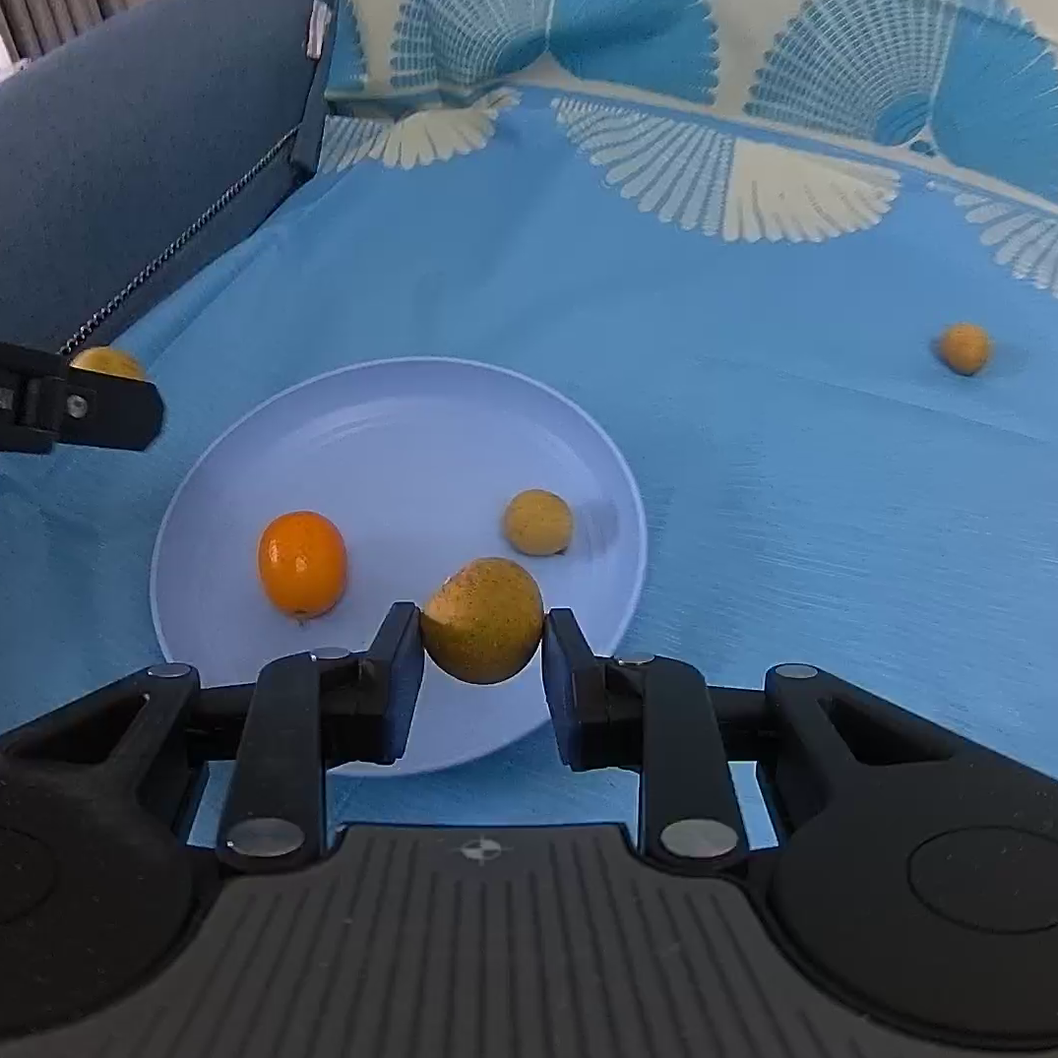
Prompt: Is a finger opening of 2 inches too small for the orange near (303, 562)? Return a boolean.
Response: False

Prompt: hey, quick one: which side does the orange near (303, 562) need to scoot toward to be centred horizontally in the picture?
Response: Right.

Prompt: Measured from the camera's view, what's the offset of the orange near (303, 562) from the plate near (412, 455) in left/right, up/down and forward/back?
Response: Left: 1.4 inches, down: 1.5 inches, back: 2.4 inches.

